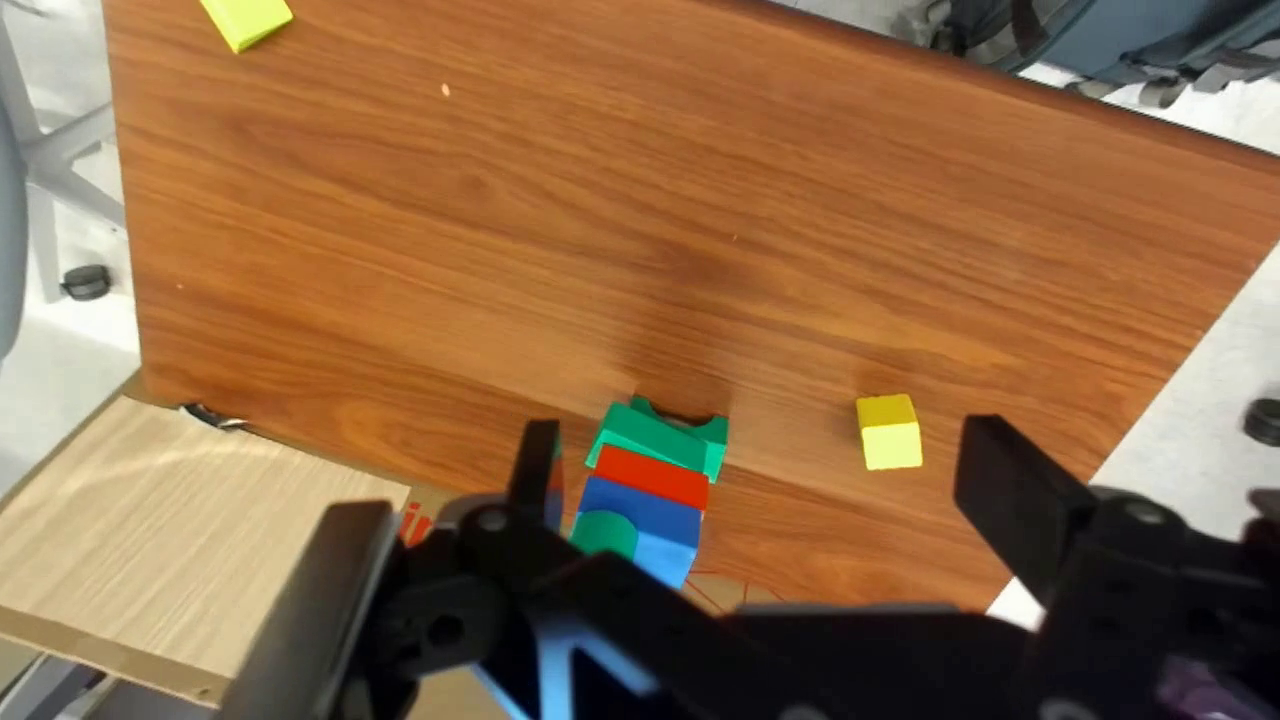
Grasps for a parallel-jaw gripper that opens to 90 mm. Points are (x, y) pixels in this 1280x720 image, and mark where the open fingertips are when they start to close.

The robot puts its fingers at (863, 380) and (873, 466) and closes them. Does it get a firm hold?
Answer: Yes

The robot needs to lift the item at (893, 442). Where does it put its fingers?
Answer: [[840, 427], [933, 419]]

